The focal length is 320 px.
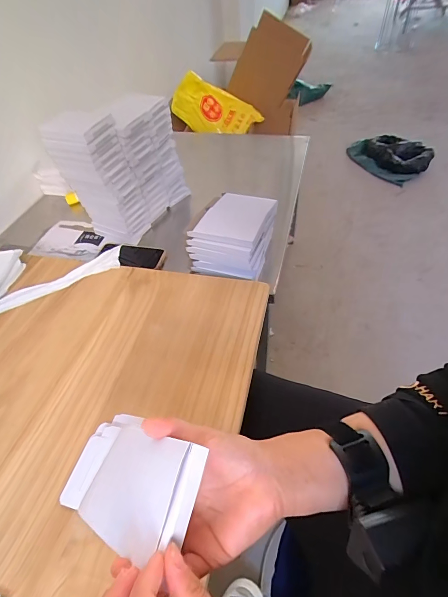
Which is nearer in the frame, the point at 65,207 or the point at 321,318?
the point at 65,207

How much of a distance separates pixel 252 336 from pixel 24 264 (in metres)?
0.553

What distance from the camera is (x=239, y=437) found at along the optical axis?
0.270m

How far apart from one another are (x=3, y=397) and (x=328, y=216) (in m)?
1.436

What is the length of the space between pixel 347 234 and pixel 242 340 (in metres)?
1.156

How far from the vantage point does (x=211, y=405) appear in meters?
0.481

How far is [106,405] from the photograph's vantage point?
486 millimetres

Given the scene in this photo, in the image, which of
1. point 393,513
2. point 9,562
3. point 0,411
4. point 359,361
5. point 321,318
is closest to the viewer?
point 393,513

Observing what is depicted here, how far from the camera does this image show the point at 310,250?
4.773 feet

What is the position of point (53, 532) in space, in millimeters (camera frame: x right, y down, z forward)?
(-199, 274, 377)

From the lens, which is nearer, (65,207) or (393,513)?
(393,513)

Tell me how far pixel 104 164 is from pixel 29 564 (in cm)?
66.6

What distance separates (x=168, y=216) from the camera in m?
0.937

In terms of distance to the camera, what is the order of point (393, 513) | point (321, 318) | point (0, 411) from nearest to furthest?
point (393, 513)
point (0, 411)
point (321, 318)

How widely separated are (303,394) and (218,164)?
1166mm

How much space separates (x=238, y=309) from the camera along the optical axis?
0.580 m

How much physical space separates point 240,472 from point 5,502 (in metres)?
0.348

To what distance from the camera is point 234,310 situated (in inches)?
22.81

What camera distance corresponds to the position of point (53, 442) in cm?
45.5

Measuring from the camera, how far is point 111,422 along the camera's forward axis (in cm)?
46.6

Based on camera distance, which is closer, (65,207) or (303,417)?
(303,417)

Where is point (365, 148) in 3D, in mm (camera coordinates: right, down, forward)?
(887, -945, 2024)

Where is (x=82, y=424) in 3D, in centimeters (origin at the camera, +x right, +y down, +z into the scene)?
(-20.7, 18.4, 47.0)
